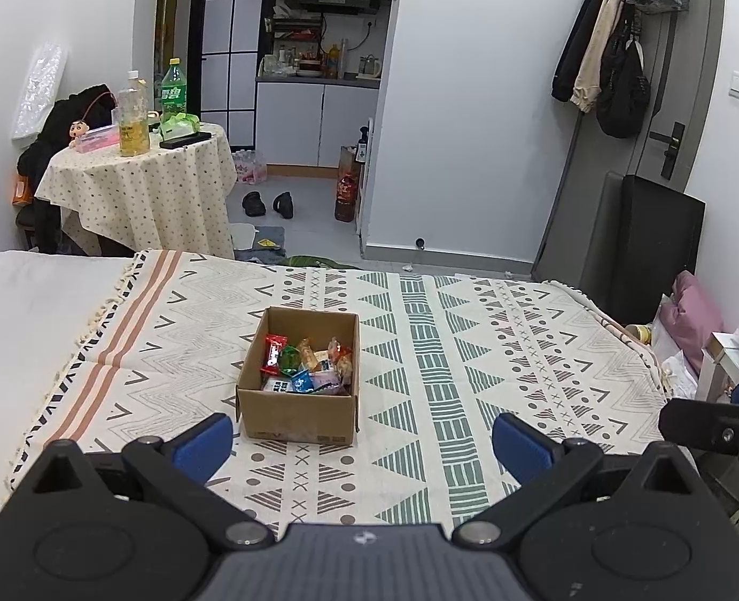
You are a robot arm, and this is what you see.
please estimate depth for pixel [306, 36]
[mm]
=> 2679 mm.
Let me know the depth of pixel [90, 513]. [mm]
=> 51 mm.
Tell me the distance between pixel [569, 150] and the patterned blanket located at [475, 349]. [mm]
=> 1469 mm.
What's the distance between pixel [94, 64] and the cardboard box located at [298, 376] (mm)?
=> 1812 mm.
